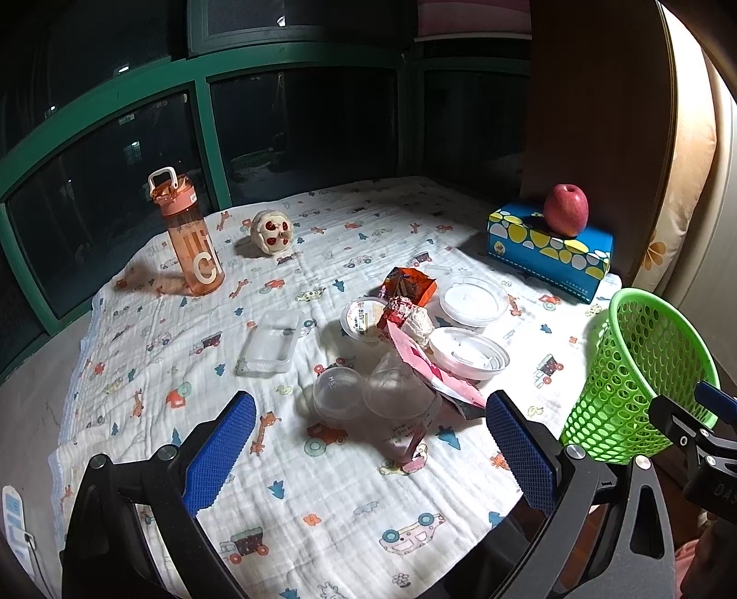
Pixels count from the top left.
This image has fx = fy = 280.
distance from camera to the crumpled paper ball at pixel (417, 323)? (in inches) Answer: 10.7
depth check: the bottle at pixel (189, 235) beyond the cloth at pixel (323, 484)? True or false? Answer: True
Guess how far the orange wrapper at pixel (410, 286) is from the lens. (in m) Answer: 0.360
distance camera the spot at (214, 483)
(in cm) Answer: 6.9
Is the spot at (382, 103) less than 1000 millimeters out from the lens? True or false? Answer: True
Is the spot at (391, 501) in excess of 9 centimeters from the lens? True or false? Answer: True
